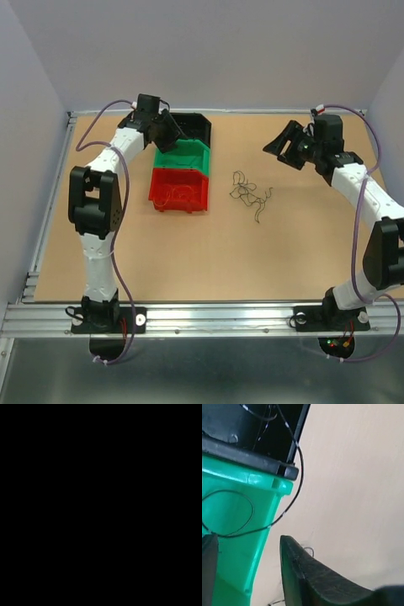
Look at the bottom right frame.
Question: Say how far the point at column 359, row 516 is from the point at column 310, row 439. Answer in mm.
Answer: 172

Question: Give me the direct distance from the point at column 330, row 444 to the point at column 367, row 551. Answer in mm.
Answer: 231

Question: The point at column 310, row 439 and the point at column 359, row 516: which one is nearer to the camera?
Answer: point at column 310, row 439

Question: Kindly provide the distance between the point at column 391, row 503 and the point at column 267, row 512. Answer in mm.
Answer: 322

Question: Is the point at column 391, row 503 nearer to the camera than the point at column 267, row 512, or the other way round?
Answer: point at column 267, row 512

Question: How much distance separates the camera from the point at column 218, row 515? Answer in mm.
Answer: 247

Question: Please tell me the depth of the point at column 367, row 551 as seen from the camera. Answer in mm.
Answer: 495

